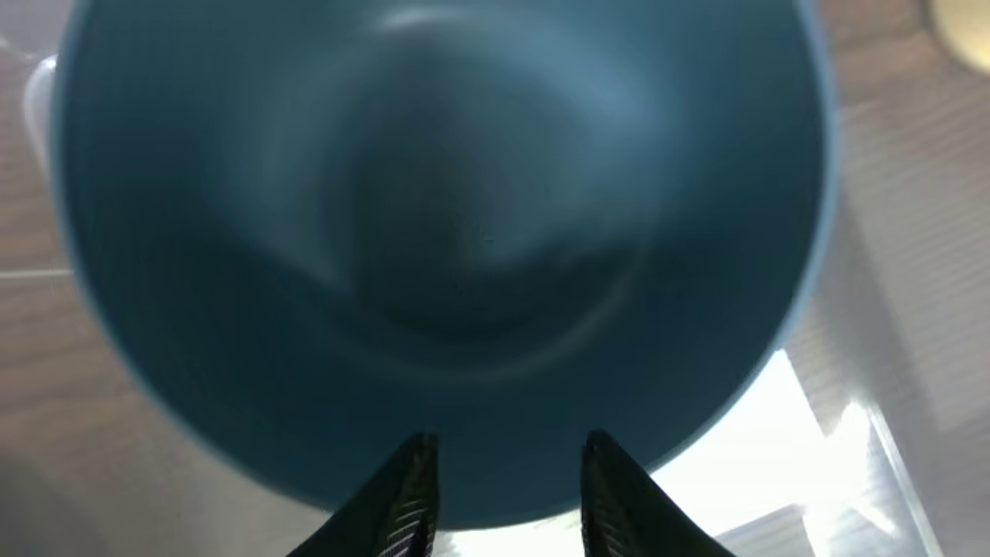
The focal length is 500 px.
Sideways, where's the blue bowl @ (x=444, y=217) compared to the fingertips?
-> left 1.7 centimeters
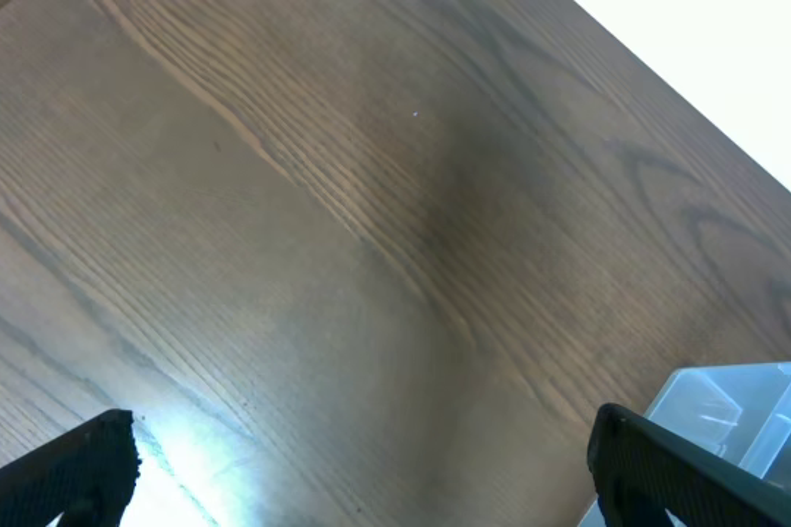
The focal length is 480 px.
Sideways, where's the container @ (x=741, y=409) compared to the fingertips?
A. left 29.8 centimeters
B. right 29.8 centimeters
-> B.
